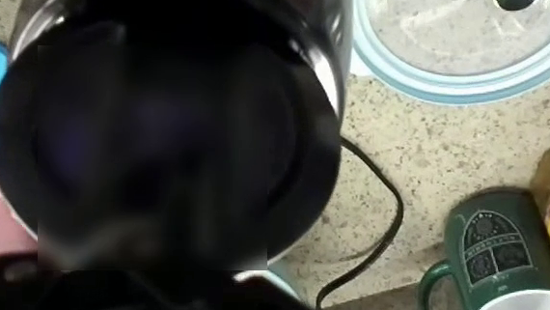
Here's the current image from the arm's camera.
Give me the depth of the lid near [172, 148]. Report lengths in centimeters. Roughly 21.7 cm.
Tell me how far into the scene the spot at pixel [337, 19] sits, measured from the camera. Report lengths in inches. I'd say 10.8 in.
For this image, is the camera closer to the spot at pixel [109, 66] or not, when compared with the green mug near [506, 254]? yes
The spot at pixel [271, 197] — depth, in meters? About 0.239 m.
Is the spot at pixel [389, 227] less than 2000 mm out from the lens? yes
